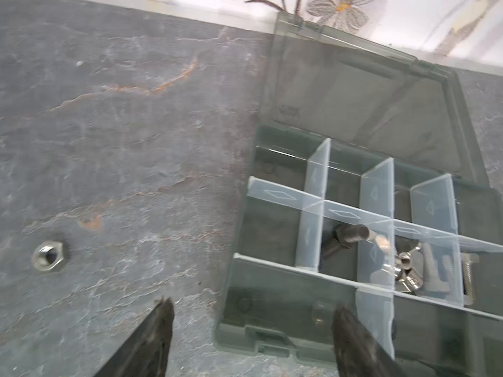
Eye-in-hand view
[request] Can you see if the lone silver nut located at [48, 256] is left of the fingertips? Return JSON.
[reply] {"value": true}
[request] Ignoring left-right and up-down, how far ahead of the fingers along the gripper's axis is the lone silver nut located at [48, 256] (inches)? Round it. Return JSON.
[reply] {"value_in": 4}
